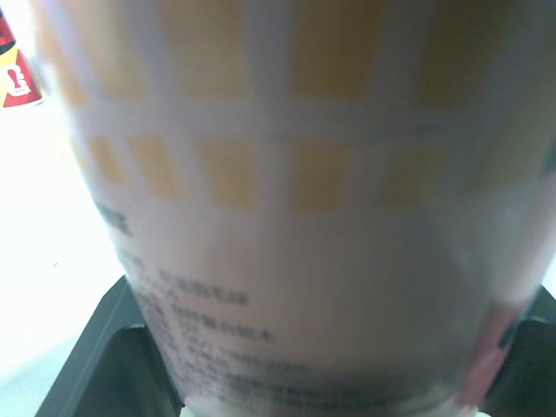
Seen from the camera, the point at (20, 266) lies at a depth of 6 in.
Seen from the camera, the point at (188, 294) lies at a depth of 2 in.
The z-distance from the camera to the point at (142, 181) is 2 in.
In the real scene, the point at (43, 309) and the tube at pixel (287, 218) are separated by 6 in, point to point.
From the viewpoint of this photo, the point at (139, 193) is 2 in away.
